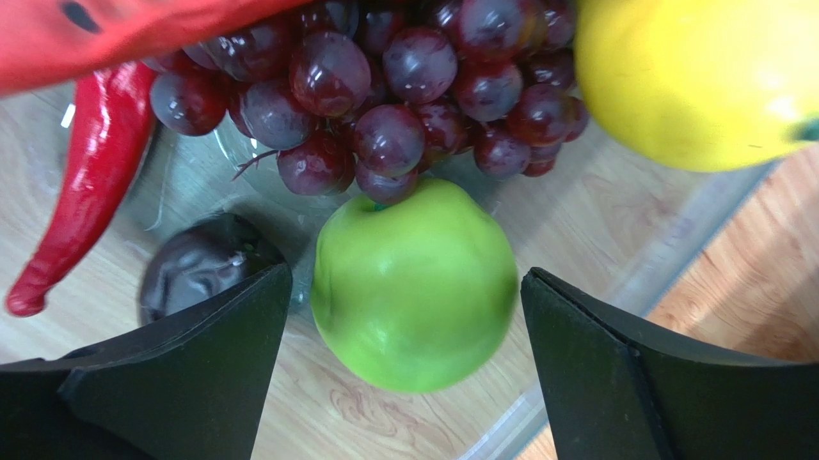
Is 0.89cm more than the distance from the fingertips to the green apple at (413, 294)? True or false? False
